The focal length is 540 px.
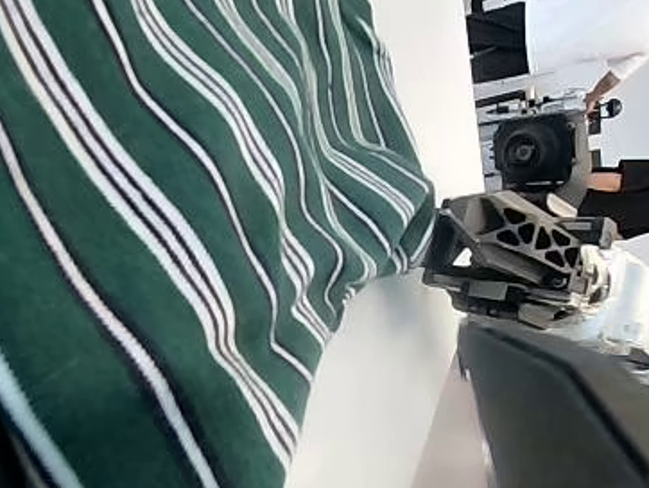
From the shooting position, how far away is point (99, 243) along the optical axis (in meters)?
0.083

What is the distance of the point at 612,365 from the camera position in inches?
2.90

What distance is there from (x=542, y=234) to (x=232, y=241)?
210mm

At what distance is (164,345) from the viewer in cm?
7.6

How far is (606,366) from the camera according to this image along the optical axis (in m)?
0.073

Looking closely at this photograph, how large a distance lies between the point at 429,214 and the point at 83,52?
226 millimetres

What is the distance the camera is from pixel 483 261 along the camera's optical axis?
28.3 centimetres

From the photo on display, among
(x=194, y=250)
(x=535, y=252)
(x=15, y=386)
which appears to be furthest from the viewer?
(x=535, y=252)

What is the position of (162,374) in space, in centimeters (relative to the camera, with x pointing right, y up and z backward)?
(-2.4, -1.9, -7.6)

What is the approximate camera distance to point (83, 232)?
0.268ft

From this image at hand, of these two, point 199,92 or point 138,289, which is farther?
point 199,92

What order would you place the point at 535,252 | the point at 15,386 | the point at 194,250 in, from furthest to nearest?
the point at 535,252
the point at 194,250
the point at 15,386

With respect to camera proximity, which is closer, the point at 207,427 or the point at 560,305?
the point at 207,427

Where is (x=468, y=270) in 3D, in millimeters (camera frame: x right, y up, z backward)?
(74, -14, -295)

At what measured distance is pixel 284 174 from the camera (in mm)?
162

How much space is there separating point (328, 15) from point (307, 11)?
26mm

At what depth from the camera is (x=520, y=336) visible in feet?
0.283

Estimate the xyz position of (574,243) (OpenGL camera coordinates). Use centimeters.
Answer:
(12.1, 0.0, -28.6)

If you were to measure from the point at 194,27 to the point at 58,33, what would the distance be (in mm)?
50

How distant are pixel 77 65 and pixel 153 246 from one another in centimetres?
3.6

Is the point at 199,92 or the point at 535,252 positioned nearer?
the point at 199,92

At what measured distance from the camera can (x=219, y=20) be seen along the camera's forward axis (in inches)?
5.99

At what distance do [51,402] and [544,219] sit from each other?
0.262 meters
